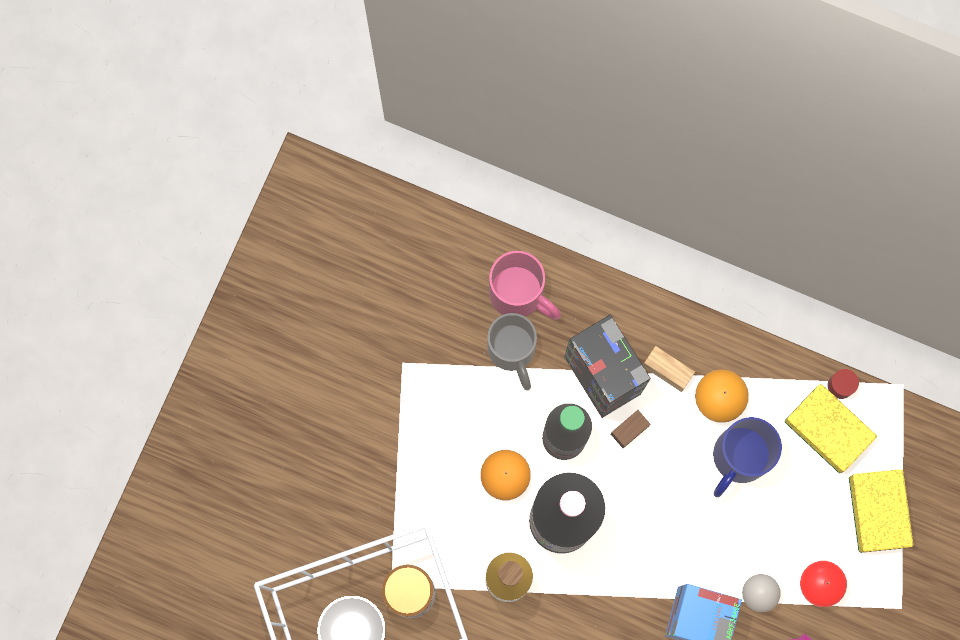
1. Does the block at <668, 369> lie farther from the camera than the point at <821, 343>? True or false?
false
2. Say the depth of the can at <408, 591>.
about 2.50 metres
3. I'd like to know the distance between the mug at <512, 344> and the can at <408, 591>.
about 0.38 metres
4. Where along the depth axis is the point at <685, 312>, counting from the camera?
about 2.68 metres
